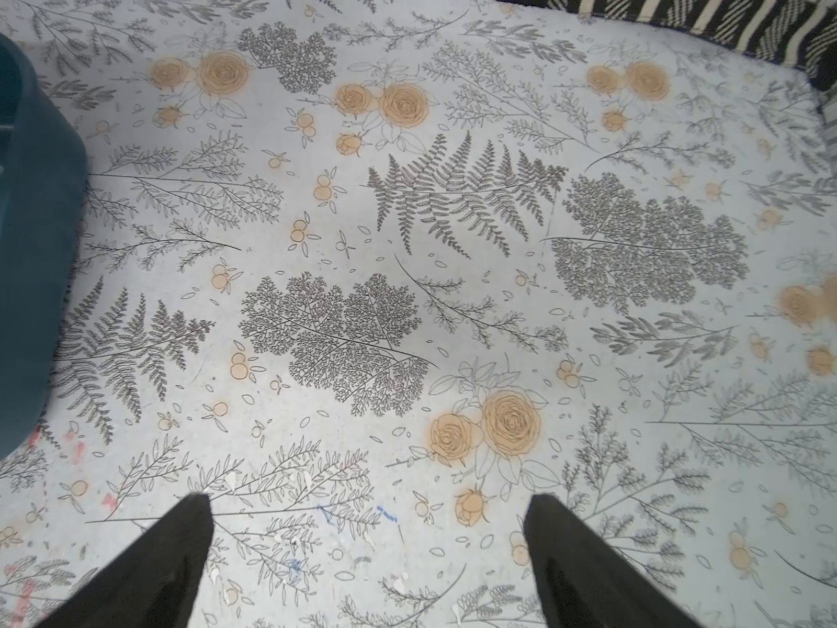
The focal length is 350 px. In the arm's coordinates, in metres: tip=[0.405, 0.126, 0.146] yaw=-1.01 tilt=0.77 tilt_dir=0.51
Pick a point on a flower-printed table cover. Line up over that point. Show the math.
Flower-printed table cover: pixel (465, 262)
Where the gripper would land: (358, 470)
Gap right in the picture ≈ 0.075 m
Gap up in the picture ≈ 0.130 m
Picture right, in the arm's axes = (cos(yaw), sin(yaw)) = (cos(-1.01), sin(-1.01)) = (0.532, -0.847)
Picture up, in the arm's axes = (-sin(yaw), cos(yaw)) = (0.847, 0.532)
Move = gap right × picture right + gap up × picture up = 0.075 × (0.532, -0.847) + 0.130 × (0.847, 0.532) = (0.150, 0.006) m
Target = tip + move = (0.405, 0.126) + (0.150, 0.006) = (0.555, 0.132) m
Length of the move = √(0.150² + 0.006²) = 0.150 m
Lined up already (within 0.02 m)? 0.150 ≥ 0.02, so no
